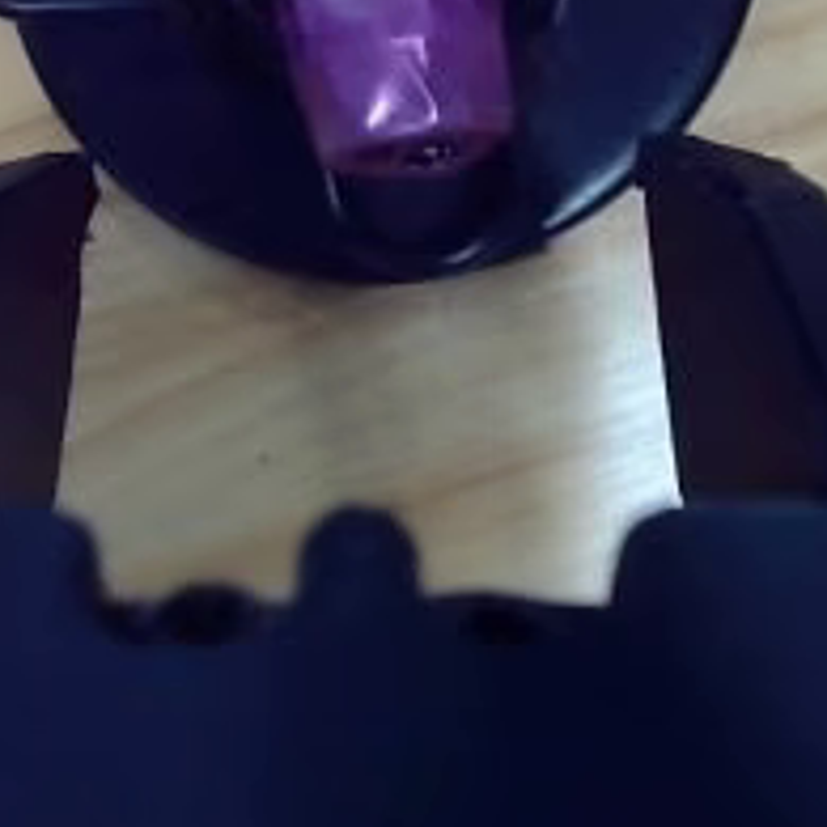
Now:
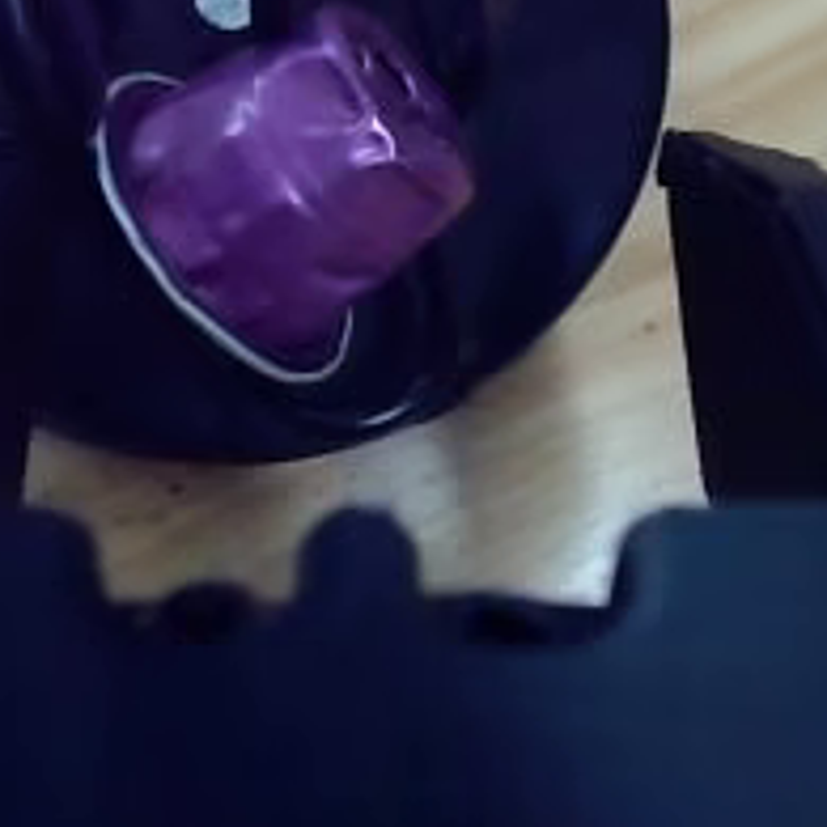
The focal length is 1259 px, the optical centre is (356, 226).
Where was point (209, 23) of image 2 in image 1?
out of view
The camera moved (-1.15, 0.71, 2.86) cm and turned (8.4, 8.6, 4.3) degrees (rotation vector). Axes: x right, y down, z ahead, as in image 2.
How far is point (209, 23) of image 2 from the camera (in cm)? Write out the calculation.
Match in image 1: out of view, so can't triangulate
Depth ≈ 15.3 cm
